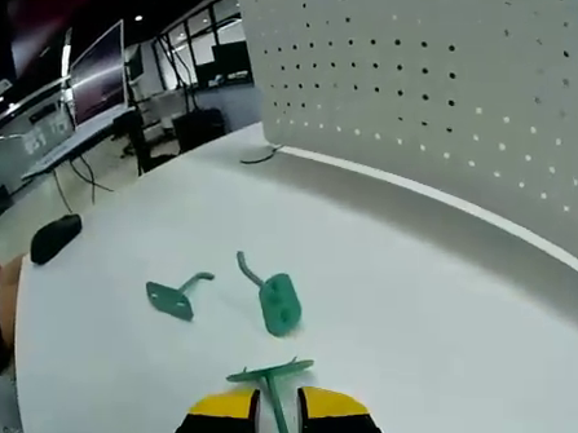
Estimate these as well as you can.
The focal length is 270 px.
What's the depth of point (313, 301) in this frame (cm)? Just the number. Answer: 17
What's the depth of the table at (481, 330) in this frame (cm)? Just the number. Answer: 13
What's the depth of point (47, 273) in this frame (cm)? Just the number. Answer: 24
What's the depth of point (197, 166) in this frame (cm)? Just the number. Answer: 42
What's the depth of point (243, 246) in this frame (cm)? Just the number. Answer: 23
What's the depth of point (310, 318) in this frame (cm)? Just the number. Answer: 16
